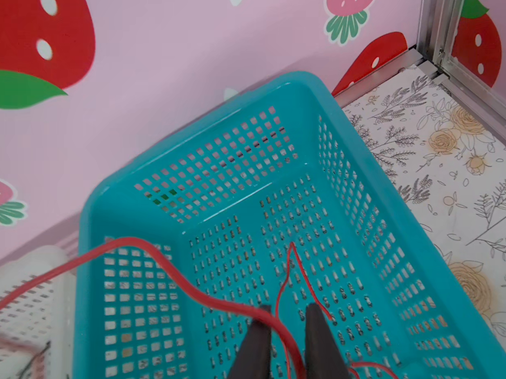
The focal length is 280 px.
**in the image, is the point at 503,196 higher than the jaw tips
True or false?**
True

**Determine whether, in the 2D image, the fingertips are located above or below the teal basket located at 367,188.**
Below

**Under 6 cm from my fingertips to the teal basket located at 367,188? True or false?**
False

